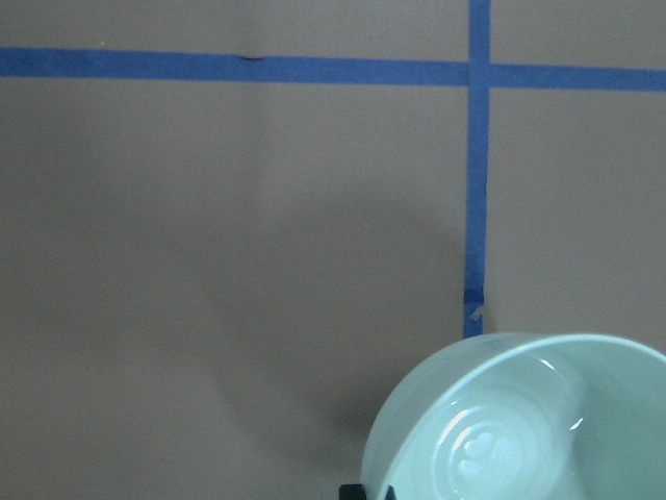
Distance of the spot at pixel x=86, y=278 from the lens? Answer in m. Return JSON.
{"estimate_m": 0.185}

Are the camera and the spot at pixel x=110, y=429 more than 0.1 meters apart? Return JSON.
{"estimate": true}

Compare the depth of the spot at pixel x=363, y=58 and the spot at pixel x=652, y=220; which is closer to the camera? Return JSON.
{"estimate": "spot at pixel x=363, y=58"}

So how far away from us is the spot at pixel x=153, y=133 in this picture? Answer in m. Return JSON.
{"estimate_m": 0.182}

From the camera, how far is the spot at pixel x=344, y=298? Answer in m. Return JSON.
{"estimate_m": 0.206}

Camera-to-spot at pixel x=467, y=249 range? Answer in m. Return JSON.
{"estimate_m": 0.214}

